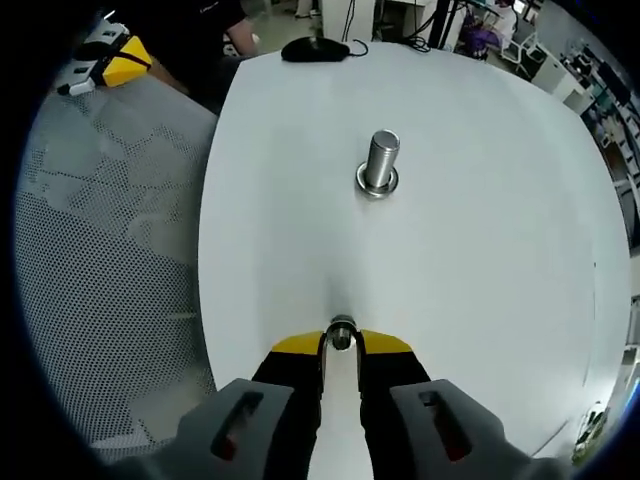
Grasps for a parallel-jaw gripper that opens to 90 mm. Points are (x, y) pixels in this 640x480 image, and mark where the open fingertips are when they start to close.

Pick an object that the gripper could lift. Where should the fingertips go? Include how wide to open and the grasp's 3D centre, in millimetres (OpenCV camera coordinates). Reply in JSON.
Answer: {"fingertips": [[353, 157], [406, 172]], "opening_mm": 41, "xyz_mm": [34, -57, 149]}

